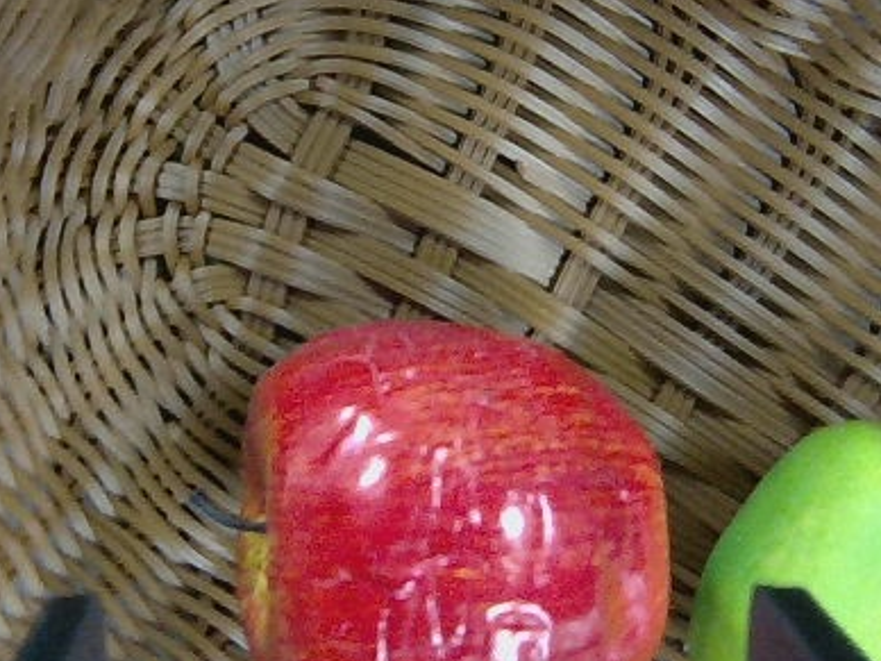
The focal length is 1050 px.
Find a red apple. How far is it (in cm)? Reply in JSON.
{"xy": [452, 582], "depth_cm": 16.2}
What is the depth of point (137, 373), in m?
0.231
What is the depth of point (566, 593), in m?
0.164
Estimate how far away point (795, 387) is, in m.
0.232
